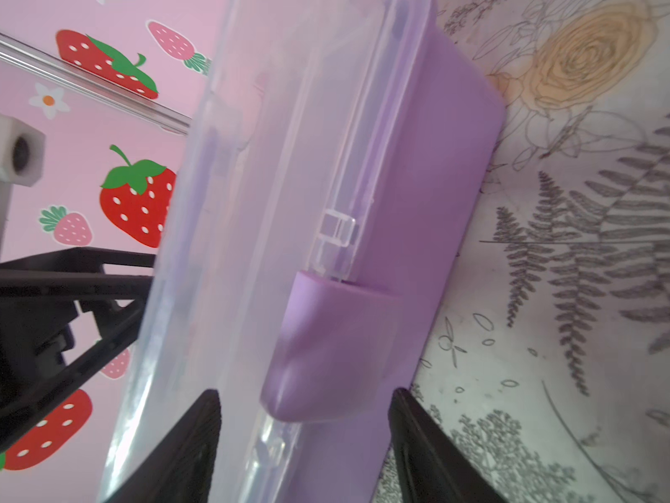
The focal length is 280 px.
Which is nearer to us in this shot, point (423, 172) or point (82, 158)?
point (423, 172)

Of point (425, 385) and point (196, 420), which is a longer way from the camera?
point (425, 385)

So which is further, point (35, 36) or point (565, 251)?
point (35, 36)

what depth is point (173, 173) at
0.636 metres

